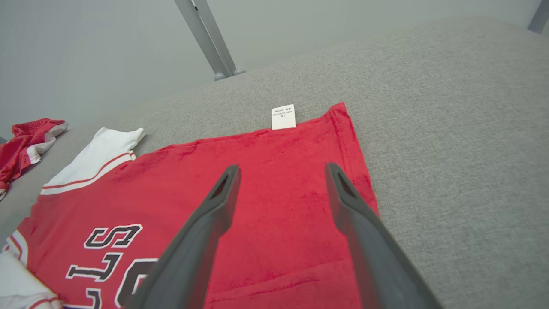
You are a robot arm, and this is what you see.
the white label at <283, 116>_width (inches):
1.0
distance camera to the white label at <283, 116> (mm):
238
